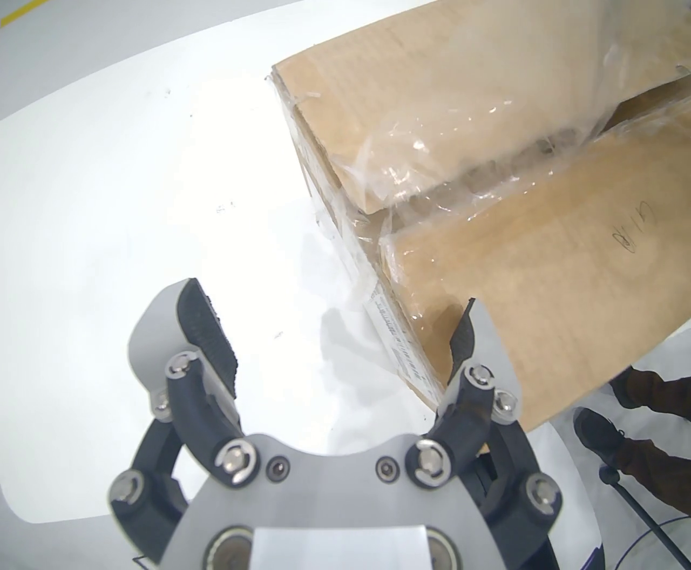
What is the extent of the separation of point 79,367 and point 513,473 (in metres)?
0.429

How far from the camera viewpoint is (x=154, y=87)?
13.08 inches

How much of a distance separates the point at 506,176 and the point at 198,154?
1.124ft

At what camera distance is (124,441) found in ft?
0.928

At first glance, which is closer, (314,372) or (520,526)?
(520,526)

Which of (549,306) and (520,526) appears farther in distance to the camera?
(549,306)

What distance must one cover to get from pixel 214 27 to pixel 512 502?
1.826 feet

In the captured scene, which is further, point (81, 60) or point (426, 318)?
point (81, 60)

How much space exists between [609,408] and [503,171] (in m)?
1.210

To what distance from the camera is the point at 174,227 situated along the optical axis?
310mm

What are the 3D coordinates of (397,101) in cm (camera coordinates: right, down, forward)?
(3.3, -10.2, 13.7)

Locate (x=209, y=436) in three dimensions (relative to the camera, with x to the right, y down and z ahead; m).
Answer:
(-0.033, 0.039, 0.066)

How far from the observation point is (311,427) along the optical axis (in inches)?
11.09

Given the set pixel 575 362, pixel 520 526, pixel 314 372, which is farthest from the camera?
pixel 314 372

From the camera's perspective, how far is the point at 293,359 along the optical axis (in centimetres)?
29.0

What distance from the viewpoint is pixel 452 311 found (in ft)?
0.412

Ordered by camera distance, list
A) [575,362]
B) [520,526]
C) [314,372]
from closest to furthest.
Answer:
[520,526] < [575,362] < [314,372]

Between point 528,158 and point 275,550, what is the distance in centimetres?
18.4

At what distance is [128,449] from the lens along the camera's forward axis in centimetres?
28.2

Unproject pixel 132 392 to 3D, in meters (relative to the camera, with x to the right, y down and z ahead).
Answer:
(-0.238, 0.123, 0.289)

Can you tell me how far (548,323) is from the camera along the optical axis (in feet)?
0.410

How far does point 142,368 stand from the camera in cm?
8.4

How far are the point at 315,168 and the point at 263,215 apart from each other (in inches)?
6.66
